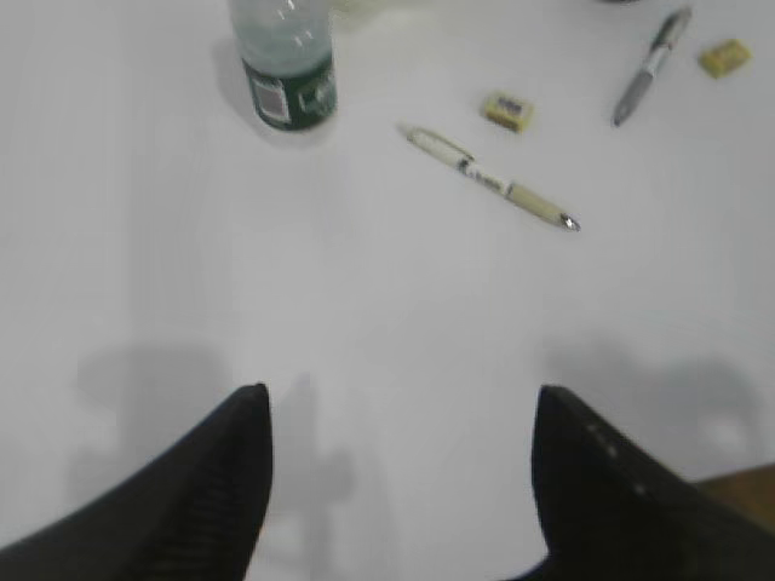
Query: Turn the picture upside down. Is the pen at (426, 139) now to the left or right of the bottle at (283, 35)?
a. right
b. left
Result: b.
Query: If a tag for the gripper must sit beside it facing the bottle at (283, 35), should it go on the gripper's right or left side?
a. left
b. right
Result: a.
